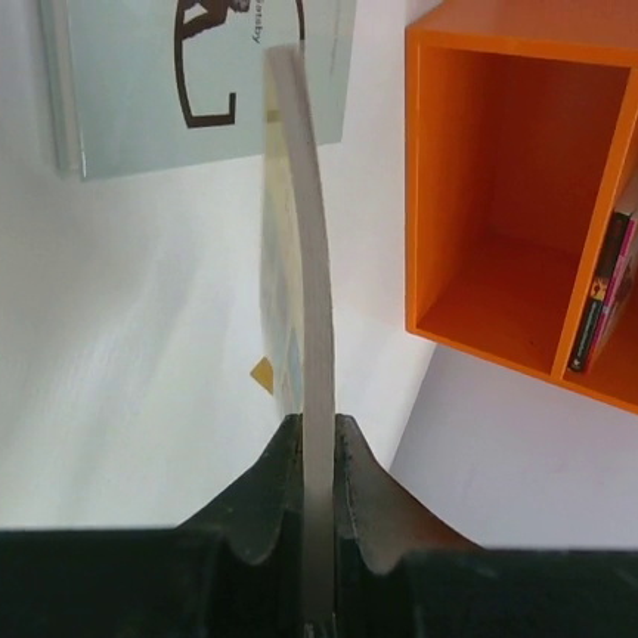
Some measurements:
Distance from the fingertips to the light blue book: 20.4 cm.
